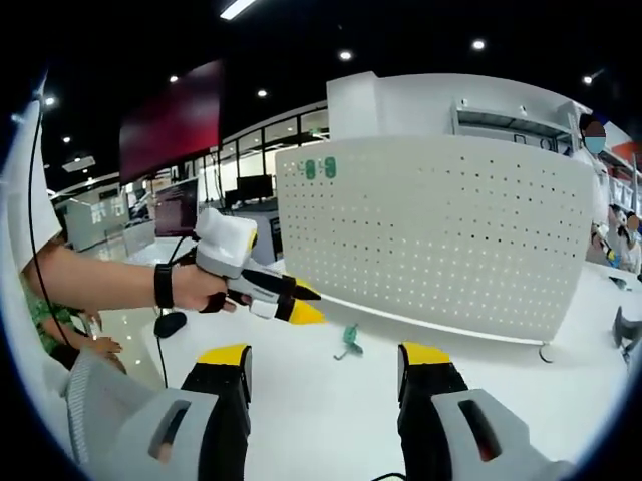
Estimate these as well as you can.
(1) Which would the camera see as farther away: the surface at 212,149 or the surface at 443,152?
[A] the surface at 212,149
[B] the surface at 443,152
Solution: A
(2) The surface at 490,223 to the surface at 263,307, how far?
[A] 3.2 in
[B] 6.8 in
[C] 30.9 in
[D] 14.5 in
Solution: D
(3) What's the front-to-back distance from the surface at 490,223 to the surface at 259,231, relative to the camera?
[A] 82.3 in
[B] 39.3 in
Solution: A
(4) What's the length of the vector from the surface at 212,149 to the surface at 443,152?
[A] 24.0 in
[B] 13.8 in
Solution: A
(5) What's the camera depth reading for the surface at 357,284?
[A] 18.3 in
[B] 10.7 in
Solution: A
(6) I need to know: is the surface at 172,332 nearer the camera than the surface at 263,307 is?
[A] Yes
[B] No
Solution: B
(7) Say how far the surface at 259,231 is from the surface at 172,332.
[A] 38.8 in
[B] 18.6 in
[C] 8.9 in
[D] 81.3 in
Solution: D
